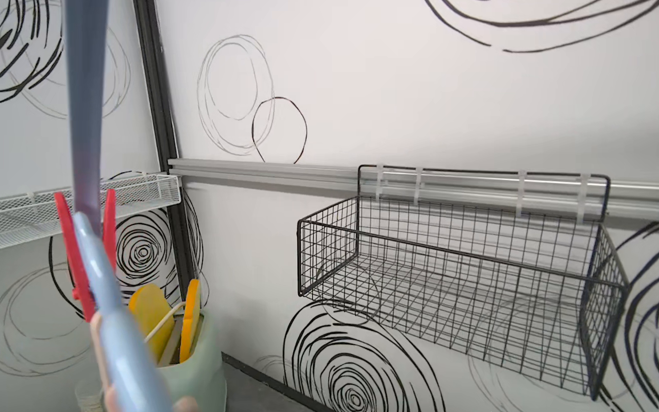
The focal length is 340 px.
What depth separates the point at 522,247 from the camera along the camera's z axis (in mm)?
420

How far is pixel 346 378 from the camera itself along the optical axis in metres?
0.609

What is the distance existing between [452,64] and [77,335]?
0.761 meters

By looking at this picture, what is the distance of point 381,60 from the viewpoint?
46.8 cm

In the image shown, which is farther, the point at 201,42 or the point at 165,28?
the point at 165,28

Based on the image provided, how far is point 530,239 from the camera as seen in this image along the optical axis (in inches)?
16.26

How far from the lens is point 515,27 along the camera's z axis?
15.35 inches

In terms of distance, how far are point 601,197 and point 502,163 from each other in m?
0.096

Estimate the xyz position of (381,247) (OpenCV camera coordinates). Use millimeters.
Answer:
(74, 60, 515)

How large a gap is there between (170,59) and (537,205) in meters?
0.685

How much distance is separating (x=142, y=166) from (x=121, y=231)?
13.7cm

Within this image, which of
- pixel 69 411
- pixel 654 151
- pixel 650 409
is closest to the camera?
pixel 654 151

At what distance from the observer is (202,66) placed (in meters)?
0.645

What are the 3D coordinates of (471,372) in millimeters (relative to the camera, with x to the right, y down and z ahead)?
(201, 226, 503)

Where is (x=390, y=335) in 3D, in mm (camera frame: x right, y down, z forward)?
(97, 200, 559)

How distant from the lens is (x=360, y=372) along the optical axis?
595 millimetres

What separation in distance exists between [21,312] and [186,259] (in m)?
0.323

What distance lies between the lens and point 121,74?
0.643 metres

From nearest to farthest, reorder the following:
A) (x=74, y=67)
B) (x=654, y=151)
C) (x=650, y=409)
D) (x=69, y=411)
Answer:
(x=74, y=67), (x=654, y=151), (x=650, y=409), (x=69, y=411)

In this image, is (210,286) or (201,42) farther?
(210,286)

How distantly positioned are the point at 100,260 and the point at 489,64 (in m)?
0.426

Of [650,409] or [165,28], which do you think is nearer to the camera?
[650,409]

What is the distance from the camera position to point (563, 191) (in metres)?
0.376
